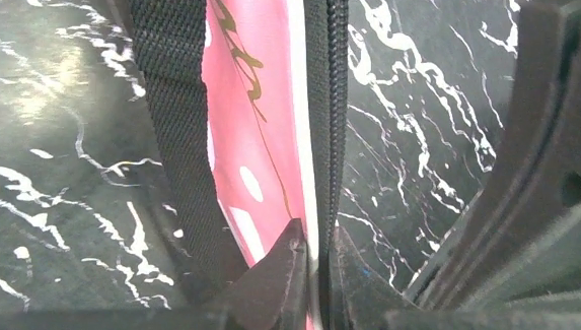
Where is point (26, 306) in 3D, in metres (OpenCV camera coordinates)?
(-0.159, 0.085, 0.272)

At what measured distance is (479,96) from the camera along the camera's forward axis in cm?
41.4

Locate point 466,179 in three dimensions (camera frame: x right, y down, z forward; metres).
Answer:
(0.173, 0.014, 0.419)

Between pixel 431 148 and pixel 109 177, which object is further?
pixel 431 148

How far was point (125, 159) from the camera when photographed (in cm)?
28.8

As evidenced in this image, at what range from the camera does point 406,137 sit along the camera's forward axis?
0.382 metres

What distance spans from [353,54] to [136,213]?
0.201 meters

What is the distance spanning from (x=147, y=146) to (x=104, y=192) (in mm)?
39

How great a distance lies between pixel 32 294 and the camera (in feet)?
0.896

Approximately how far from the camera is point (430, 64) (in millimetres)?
385

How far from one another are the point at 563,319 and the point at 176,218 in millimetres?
292

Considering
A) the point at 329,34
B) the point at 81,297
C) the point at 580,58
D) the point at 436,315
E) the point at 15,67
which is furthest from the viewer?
the point at 81,297

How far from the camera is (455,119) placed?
15.91 inches

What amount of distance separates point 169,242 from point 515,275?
0.236m

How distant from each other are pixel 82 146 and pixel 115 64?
5.4cm

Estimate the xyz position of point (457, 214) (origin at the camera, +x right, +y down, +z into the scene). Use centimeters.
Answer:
(16.4, 4.9, 41.9)

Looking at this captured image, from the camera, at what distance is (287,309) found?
7.7 cm

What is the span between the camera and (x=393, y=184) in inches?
15.00

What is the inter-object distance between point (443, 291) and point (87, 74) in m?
0.239

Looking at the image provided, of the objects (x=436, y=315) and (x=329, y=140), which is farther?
(x=329, y=140)

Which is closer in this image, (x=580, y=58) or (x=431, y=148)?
(x=580, y=58)

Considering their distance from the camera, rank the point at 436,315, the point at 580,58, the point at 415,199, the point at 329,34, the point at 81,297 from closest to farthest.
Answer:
the point at 436,315 < the point at 580,58 < the point at 329,34 < the point at 81,297 < the point at 415,199

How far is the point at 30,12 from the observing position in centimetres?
26.0
